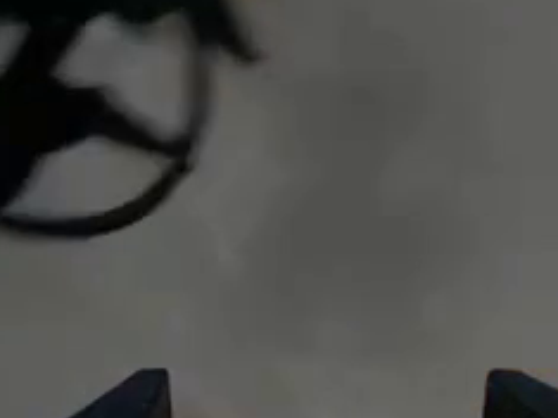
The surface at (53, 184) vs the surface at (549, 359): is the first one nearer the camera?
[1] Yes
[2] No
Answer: 2
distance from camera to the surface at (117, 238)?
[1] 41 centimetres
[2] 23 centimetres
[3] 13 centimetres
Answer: 1
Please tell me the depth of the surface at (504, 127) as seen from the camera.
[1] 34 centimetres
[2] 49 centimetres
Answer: 1
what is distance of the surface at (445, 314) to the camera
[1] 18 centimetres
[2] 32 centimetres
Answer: 2
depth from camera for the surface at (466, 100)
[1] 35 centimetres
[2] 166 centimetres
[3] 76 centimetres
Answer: 1
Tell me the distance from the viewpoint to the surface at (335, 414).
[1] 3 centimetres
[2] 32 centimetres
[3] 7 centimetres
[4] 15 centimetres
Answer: 2
